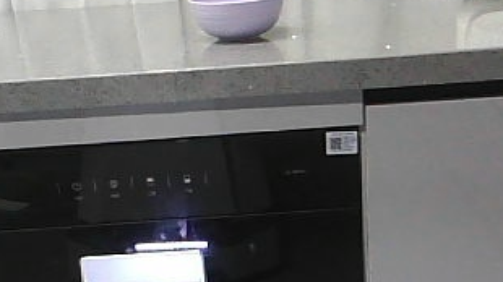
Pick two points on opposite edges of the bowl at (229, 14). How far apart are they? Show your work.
Real size ≈ 11.1 cm
Edge pixels: (195, 14), (278, 14)
Size in pixels = 278 - 195 = 83 px
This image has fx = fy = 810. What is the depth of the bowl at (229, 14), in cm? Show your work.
Distance from the camera = focal length * real size / size in pixels = 810 * 11.1 / 83 = 108.3 cm
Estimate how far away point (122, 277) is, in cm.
108.5
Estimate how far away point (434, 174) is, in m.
1.022
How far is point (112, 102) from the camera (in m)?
0.977
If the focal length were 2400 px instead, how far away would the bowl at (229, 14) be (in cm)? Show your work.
Distance from the camera = focal length * real size / size in pixels = 2400 * 11.1 / 83 = 321.0 cm
